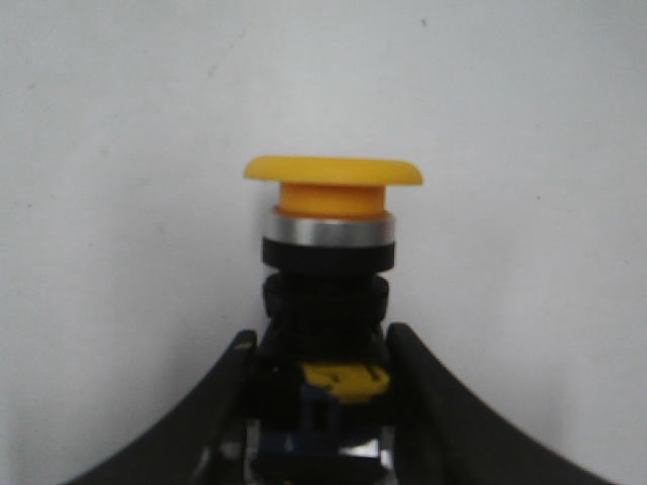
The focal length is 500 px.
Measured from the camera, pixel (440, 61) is 0.150 metres away.
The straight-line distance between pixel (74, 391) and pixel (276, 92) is 0.105 metres.
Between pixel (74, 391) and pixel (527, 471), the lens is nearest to pixel (527, 471).
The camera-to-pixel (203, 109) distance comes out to 0.144 metres.
